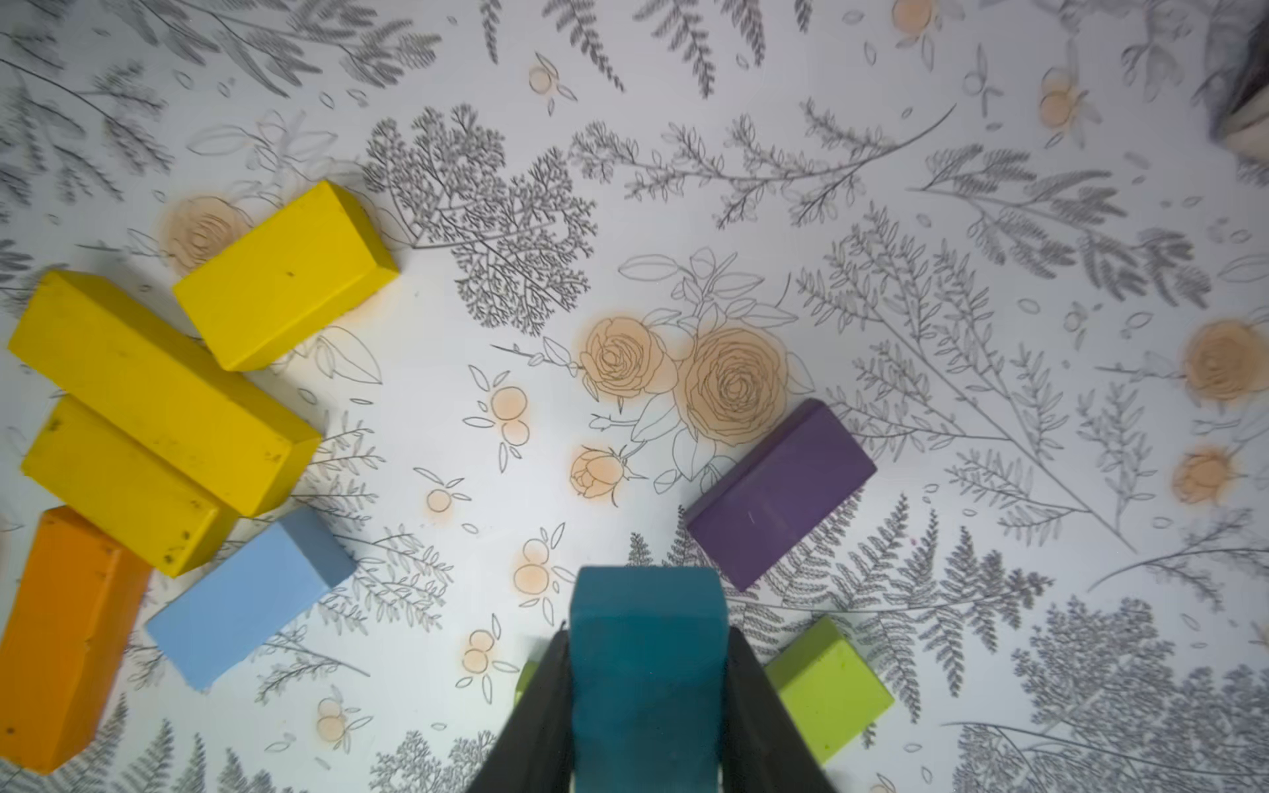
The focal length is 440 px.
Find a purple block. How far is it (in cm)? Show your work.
Position in the image: (778, 491)
Opposite edges: (708, 556), (847, 430)
Size in the image = √((847 − 708)² + (556 − 430)²) = 188 px
Real size ≈ 6.0 cm
Distance from the camera = focal length × real size / size in the image = 440 × 6.0 / 188 = 14.0 cm
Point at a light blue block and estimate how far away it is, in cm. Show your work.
Position in the image: (250, 597)
Opposite edges: (224, 560), (279, 631)
Size in the image = √((279 − 224)² + (631 − 560)²) = 90 px
Real size ≈ 2.8 cm
Distance from the camera = focal length × real size / size in the image = 440 × 2.8 / 90 = 13.7 cm
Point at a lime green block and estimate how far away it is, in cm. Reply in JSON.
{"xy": [827, 689], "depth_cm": 15.2}
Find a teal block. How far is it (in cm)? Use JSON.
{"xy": [648, 679], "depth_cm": 8.1}
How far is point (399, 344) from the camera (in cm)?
15.6
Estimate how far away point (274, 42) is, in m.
0.15
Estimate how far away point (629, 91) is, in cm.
14.9
